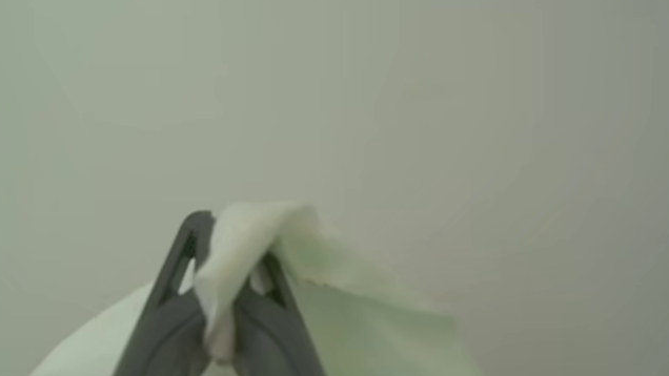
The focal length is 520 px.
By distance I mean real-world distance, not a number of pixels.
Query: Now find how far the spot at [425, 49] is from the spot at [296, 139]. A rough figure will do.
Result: 99 mm
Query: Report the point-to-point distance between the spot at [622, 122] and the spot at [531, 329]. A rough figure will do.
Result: 125 mm
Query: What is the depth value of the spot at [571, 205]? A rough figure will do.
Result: 315 mm
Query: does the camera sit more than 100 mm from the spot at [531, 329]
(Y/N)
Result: Y
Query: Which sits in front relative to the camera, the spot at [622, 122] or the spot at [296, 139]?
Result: the spot at [622, 122]
